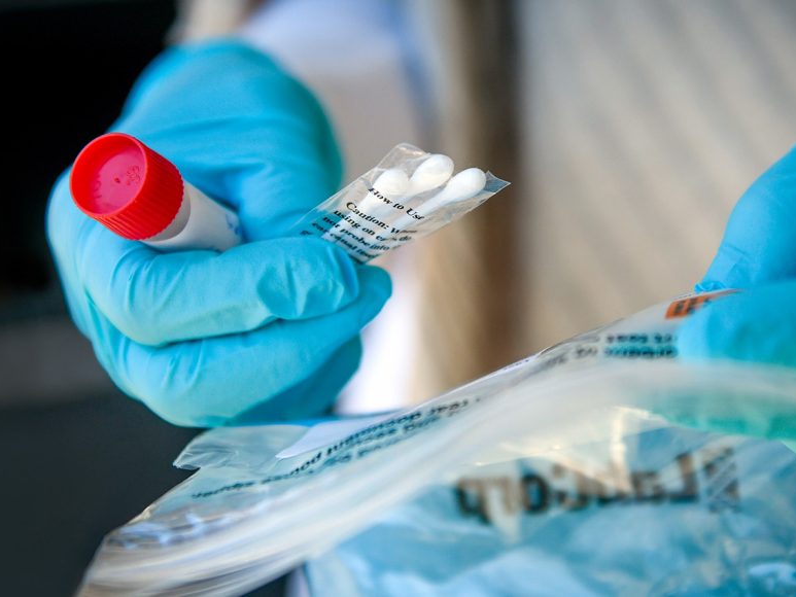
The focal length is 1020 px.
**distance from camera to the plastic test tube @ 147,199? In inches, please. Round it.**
10 in

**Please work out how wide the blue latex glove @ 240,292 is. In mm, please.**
94 mm

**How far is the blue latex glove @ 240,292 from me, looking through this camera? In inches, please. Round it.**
11 in

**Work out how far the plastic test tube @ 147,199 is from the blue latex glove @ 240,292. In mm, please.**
37 mm

